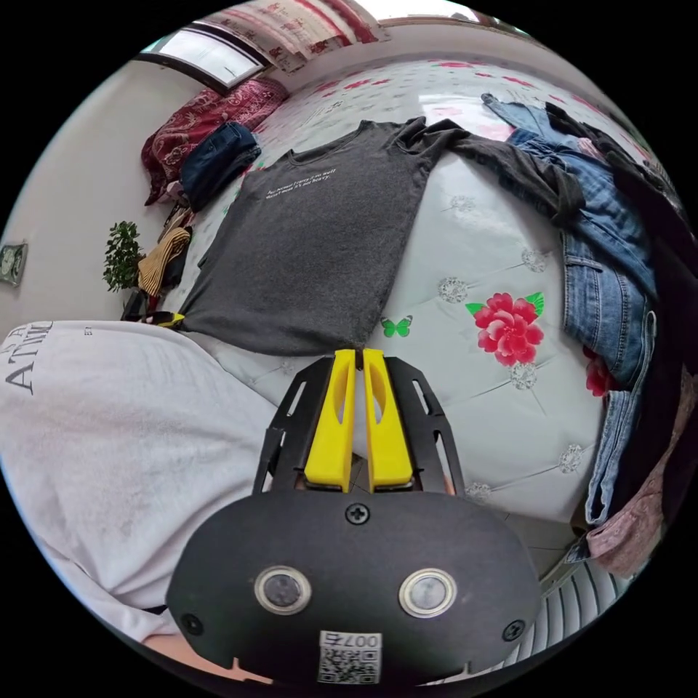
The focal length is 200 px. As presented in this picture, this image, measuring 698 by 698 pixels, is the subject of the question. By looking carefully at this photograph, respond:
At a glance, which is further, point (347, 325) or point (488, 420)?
point (347, 325)

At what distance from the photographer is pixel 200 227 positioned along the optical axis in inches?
25.18

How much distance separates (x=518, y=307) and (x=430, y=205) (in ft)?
0.59

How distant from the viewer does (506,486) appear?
0.16m

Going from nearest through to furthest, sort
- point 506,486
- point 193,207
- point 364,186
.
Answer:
point 506,486
point 364,186
point 193,207

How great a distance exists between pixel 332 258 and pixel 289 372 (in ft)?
0.58

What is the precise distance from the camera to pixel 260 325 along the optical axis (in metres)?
0.32

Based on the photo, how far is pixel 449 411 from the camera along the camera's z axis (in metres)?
0.19

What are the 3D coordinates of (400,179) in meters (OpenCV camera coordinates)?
(0.081, -0.280, 0.244)

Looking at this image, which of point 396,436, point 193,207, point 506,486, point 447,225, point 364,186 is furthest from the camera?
point 193,207

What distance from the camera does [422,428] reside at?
7.2cm

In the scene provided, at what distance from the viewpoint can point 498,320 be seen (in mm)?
184

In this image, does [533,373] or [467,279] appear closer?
[533,373]

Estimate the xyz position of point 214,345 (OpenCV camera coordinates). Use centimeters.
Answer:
(-29.8, -2.7, 39.2)

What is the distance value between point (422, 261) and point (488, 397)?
0.17 m

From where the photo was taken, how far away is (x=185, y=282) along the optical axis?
23.11 inches

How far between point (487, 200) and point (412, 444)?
12.65 inches

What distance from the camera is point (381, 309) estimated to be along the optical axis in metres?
0.24

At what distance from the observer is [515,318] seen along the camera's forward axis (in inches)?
6.93

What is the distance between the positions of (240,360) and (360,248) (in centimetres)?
28.0

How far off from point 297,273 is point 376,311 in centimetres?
15.6

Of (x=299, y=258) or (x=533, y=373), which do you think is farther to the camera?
(x=299, y=258)

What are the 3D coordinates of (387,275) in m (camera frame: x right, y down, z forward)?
(0.047, -0.100, 0.237)
